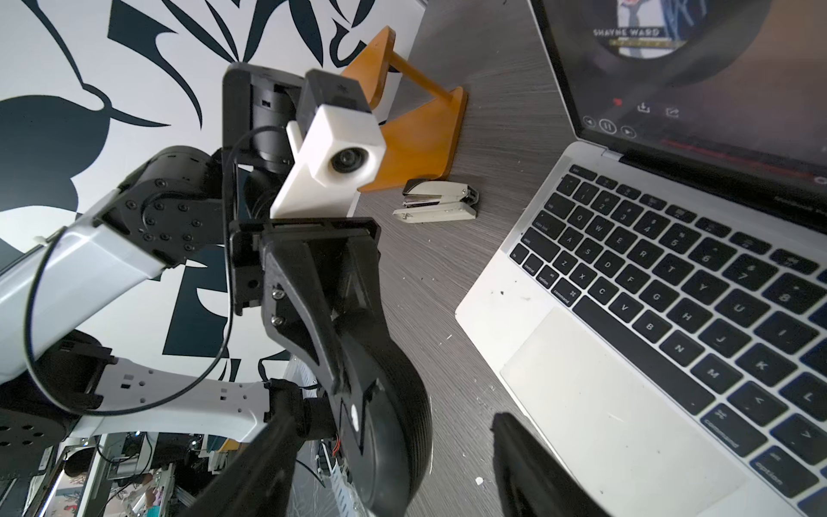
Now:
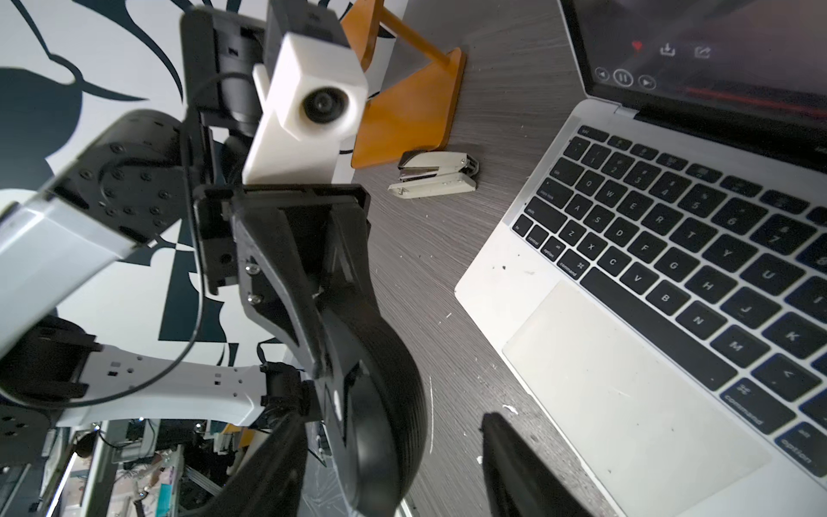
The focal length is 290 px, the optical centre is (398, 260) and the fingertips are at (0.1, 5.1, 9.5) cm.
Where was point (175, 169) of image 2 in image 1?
[208, 201]
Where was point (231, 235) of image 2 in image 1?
[260, 263]
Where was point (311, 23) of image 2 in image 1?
[340, 93]
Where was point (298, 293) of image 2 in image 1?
[319, 317]
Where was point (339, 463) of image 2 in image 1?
[352, 472]
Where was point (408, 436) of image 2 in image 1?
[419, 447]
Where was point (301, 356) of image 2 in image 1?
[320, 374]
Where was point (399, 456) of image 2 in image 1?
[411, 465]
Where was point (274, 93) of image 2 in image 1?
[307, 149]
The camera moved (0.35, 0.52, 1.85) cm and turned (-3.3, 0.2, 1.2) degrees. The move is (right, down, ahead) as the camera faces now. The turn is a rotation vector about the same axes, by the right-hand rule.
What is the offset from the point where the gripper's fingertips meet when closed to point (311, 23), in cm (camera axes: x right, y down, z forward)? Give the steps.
Same point in image 1: (340, 93)
Lens distortion: small
Corrected for the turn = (340, 93) rotated by (3.3, -0.2, -1.2) degrees = (333, 71)
Parallax in y = 71 − 23 = 48 px
Pixels from centre = 71 − 260 = -189 px
Depth = (focal length × move down − pixels from centre × move ahead) / parallax = (290 × 0.52 − (-189) × 1.85) / 48 = (150.8 − (-349.65)) / 48 = 500.45 / 48 = 10.4 cm
Right of the camera ≈ -3.1 cm
Down from the camera ≈ -8.0 cm
From the fingertips = (right, down, depth) − fingertips = (-3.1, -8.0, 10.4) − (0.1, 5.1, 9.5) = (-3.2, -13.1, 0.9) cm
Would the fingertips close on that exact spot? no
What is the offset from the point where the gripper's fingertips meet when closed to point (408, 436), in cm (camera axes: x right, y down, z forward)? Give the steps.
Same point in image 1: (419, 447)
Lens distortion: small, but non-square pixels can throw off triangulation
Depth by eye ≈ 9.2 cm
Right of the camera ≈ 0.3 cm
Down from the camera ≈ 5.2 cm
From the fingertips = (right, down, depth) − fingertips = (0.3, 5.2, 9.2) − (0.1, 5.1, 9.5) = (0.2, 0.1, -0.3) cm
Would the fingertips close on that exact spot? yes
